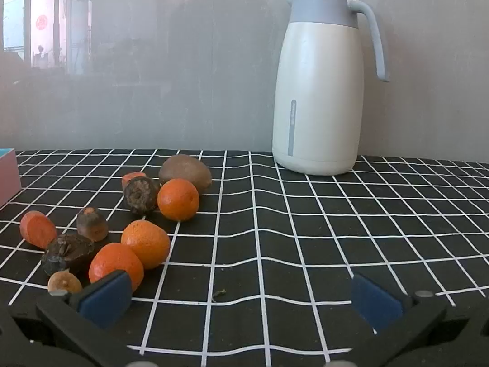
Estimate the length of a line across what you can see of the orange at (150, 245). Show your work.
Real size ≈ 4.0 cm
Edge pixels: (130, 223), (164, 260)
Size in the image = √((164 - 130)² + (260 - 223)²) = 50 px
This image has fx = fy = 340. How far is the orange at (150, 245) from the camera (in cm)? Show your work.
Depth = focal length × real size / size in the image = 340 × 4.0 / 50 = 27.2 cm
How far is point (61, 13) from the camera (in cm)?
48.7
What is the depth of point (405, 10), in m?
0.48
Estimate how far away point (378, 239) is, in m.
0.32
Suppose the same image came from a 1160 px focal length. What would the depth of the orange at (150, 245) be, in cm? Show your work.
Depth = focal length × real size / size in the image = 1160 × 4.0 / 50 = 92.8 cm
